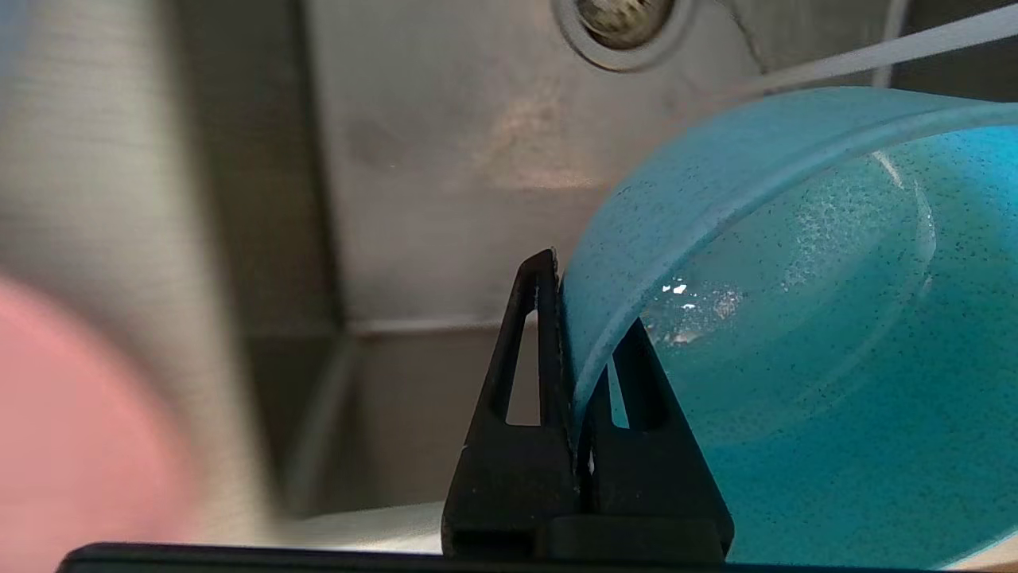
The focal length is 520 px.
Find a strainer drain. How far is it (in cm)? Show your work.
Location: (623, 33)
Endpoints: (564, 35), (681, 35)
Span in the image = 681 - 564 = 117 px
True span ≈ 9.7 cm
Distance = focal length × true span / span in the image = 520 × 9.7 / 117 = 43.1 cm
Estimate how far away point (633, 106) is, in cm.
43.0
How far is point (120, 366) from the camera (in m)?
0.197
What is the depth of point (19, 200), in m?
0.179
